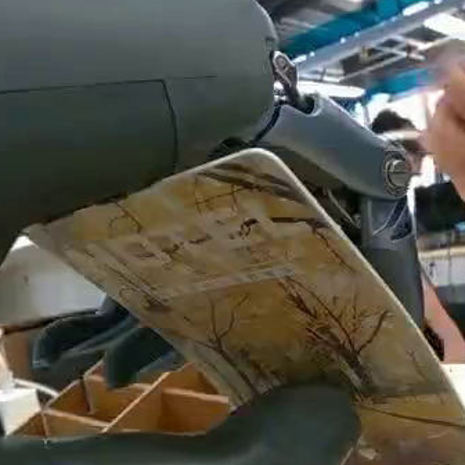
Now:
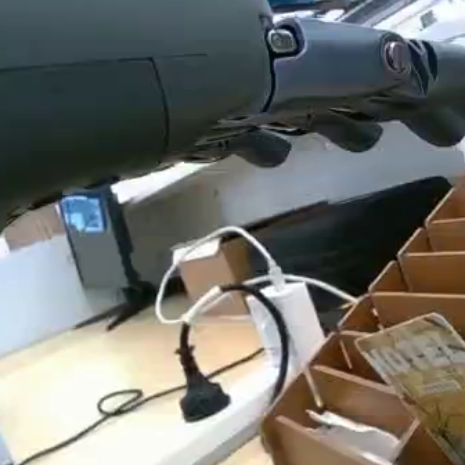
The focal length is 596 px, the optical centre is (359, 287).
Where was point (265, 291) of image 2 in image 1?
out of view
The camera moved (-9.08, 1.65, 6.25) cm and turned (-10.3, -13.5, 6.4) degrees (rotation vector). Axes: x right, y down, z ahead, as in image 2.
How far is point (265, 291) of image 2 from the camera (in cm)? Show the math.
Same point in image 1: out of view, so can't triangulate
Estimated depth ≈ 46.4 cm
